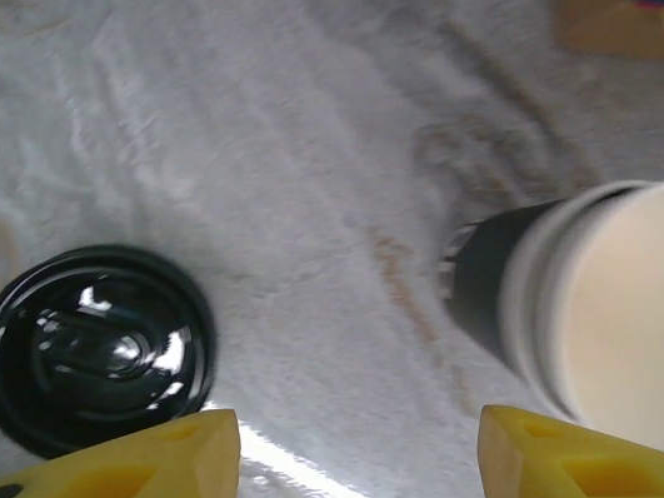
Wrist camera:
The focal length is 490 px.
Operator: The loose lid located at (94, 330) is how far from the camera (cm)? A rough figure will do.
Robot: 21 centimetres
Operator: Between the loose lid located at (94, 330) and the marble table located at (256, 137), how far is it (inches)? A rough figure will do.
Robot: 5 inches
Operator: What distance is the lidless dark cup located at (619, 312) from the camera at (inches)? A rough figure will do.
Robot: 6 inches
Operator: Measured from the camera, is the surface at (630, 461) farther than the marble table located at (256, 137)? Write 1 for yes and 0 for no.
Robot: 0
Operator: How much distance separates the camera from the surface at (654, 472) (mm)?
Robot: 63 millimetres
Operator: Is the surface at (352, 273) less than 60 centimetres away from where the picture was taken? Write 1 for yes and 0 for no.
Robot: 1
